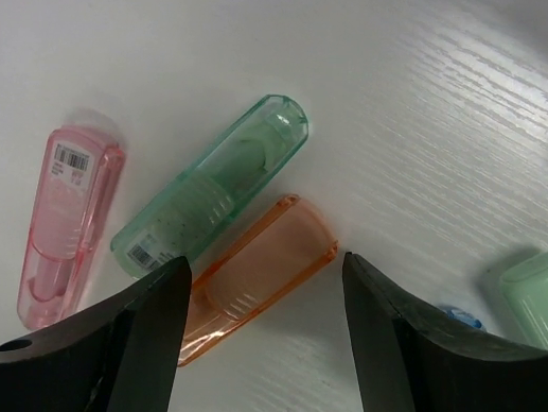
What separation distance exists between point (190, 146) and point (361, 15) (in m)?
0.073

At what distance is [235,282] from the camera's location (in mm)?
146

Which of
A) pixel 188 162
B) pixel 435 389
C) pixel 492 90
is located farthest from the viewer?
pixel 188 162

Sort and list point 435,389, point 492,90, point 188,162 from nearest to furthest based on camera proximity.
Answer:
1. point 435,389
2. point 492,90
3. point 188,162

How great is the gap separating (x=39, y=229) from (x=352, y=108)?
12.2cm

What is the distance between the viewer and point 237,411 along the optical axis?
16.7cm

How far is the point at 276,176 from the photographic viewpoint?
148mm

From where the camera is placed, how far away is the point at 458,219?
13.9 centimetres

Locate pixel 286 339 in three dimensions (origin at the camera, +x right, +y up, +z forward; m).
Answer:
(0.005, -0.050, 0.158)

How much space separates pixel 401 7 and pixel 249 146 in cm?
6.5

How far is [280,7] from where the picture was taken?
0.139 meters

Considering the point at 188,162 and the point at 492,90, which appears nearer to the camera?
the point at 492,90

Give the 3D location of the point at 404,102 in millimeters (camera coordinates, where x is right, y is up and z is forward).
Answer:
(43, 34, 136)

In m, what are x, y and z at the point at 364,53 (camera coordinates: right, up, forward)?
(0.029, 0.050, 0.136)

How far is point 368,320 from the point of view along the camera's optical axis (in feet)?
0.346

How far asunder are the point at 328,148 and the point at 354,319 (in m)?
0.057

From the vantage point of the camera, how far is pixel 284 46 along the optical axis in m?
0.140

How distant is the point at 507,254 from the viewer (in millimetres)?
138

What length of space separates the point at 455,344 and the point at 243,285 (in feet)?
0.280

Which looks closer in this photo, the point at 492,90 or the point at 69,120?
the point at 492,90

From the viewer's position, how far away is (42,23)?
0.154 metres

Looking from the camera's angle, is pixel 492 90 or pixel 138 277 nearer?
pixel 492 90

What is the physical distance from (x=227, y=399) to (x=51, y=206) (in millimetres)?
100
